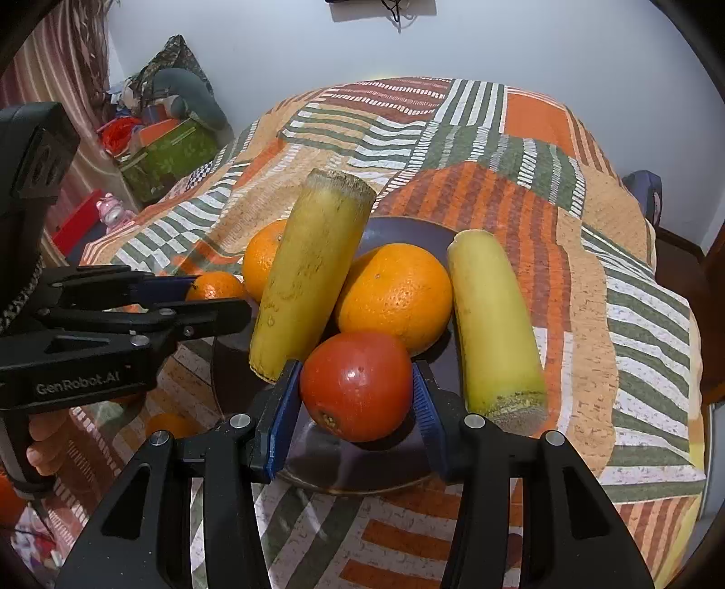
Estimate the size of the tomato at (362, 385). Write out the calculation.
Actual span ≈ 4.3 cm
Edges: (300, 388), (412, 384)
Apparent span = √((412 − 300)² + (388 − 384)²) = 112 px
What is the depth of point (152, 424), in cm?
12.8
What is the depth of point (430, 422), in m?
0.08
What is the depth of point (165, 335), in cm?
9.0
